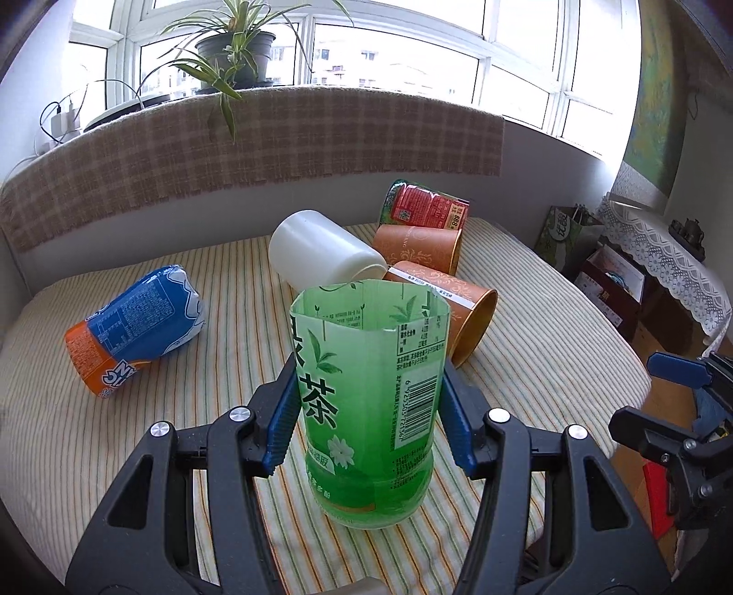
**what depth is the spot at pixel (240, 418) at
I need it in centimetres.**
around 7.4 cm

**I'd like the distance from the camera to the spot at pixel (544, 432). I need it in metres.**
around 0.069 m

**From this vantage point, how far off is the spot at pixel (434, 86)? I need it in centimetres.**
around 107.1 cm

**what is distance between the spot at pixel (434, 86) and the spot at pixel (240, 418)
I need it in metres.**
around 1.465 m

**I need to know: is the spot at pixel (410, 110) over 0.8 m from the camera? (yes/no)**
no

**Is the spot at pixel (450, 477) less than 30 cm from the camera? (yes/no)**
yes

